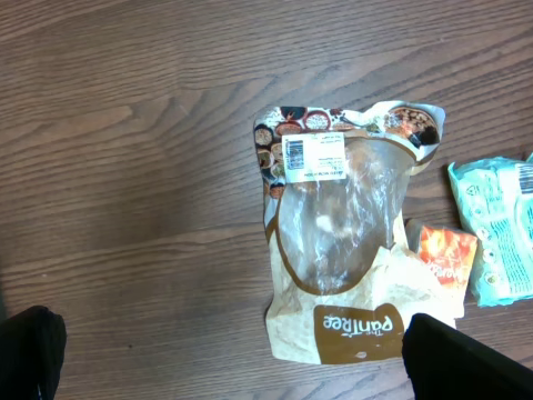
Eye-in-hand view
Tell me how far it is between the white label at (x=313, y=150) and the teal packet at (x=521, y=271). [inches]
Approx. 7.7 inches.
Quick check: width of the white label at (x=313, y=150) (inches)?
Approx. 1.9 inches.
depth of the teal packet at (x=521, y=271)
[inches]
Approx. 11.4 inches.
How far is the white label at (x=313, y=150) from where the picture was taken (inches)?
Approx. 11.3 inches.
